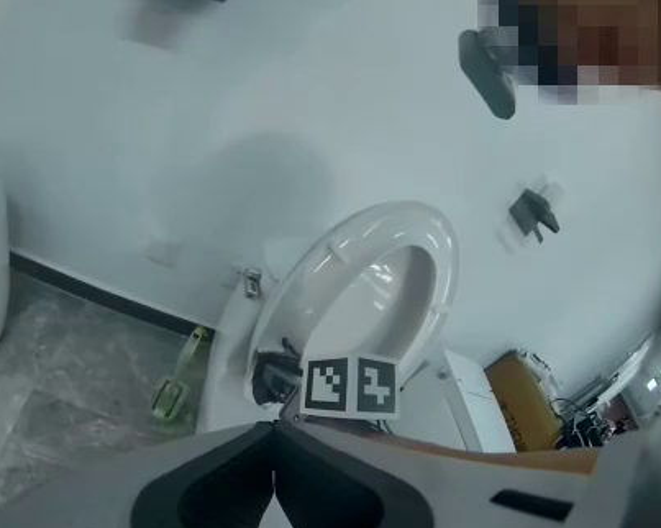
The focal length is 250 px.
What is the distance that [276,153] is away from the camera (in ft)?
1.889

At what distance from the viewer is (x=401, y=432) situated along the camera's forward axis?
35.64 inches

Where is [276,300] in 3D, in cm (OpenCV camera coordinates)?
(-8.1, 5.6, 36.7)

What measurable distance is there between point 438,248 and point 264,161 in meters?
0.429

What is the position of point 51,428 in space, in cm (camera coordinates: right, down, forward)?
(-70.2, 41.9, 29.1)

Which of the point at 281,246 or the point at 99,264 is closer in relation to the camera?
the point at 281,246

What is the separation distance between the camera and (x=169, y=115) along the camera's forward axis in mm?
463

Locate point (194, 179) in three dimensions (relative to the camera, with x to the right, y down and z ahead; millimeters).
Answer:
(-330, -226, 556)

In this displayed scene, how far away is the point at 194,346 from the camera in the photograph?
0.429 m

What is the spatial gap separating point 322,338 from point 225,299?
45.5 cm

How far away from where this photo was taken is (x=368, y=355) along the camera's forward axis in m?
0.236

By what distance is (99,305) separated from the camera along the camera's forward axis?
0.650 meters

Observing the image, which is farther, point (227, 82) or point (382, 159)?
point (382, 159)

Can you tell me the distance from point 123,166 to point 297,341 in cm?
61.5

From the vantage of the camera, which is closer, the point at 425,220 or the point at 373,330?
the point at 425,220

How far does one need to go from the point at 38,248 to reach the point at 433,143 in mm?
1279

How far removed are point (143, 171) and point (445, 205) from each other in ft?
2.748

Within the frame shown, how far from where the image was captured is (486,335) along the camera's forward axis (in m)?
1.173

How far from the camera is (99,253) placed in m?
0.571

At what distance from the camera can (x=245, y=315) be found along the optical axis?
41.3cm

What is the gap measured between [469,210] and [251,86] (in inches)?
27.33
